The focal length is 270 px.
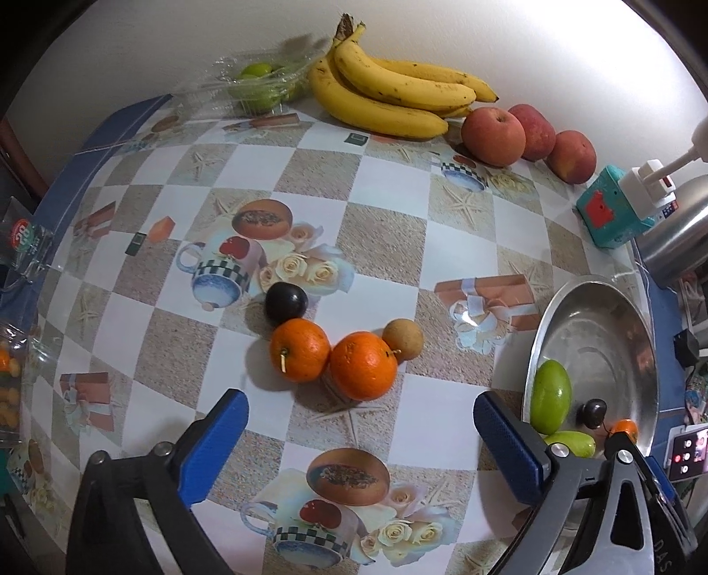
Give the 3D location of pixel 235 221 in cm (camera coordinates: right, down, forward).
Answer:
(-10.3, -7.5, 20.1)

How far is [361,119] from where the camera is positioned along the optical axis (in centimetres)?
23.2

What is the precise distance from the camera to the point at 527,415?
138 mm

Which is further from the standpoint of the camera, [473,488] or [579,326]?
[579,326]

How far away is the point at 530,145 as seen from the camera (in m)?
0.238

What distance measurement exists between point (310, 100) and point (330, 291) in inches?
10.84

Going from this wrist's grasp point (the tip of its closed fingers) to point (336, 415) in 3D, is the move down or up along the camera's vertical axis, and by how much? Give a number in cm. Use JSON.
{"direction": "down", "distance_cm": 3.1}

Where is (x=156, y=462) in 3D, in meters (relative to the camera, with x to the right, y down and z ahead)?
(-0.060, 0.045, 0.054)

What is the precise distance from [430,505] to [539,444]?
0.386 ft

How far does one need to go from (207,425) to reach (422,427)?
133 millimetres

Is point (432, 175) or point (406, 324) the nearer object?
point (406, 324)

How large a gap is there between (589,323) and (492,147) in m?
0.201

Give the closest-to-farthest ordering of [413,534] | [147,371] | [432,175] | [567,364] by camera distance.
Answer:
1. [413,534]
2. [147,371]
3. [567,364]
4. [432,175]

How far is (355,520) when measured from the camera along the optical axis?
5.46 inches

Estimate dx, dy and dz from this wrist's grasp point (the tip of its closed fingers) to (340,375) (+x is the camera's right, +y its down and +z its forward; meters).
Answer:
(-0.009, -0.001, 0.010)

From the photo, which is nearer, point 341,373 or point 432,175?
point 341,373

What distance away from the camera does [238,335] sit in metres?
0.174

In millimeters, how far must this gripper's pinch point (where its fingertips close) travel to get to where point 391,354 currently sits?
31

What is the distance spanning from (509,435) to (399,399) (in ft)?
0.316

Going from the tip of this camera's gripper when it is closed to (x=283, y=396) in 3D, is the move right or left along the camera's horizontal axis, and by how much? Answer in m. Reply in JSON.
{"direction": "left", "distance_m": 0.048}

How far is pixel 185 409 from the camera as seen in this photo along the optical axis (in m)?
0.153

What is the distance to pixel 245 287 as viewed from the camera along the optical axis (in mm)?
185

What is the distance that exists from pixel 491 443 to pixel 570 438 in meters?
0.103

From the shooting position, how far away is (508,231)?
217mm

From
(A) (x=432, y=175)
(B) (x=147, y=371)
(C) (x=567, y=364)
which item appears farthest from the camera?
(A) (x=432, y=175)

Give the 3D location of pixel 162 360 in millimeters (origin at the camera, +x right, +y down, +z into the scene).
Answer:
(-147, 37, 162)

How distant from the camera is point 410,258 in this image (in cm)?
19.9
